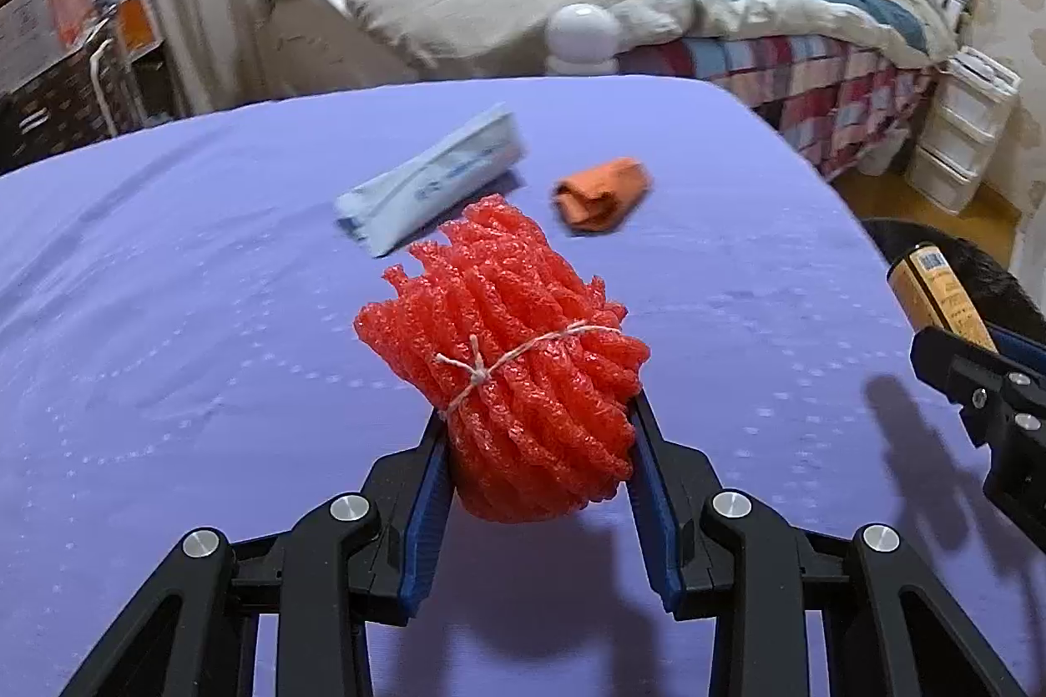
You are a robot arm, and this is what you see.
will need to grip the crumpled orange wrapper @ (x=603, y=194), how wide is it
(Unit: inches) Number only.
1.2

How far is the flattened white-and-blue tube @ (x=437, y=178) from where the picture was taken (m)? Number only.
0.227

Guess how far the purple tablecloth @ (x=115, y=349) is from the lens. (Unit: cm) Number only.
16.9

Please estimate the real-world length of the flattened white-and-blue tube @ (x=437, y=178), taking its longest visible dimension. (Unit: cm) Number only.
9.2

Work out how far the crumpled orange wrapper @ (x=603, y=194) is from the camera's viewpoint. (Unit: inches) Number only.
8.9

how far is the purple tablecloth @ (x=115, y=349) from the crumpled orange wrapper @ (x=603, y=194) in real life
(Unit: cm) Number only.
23.5

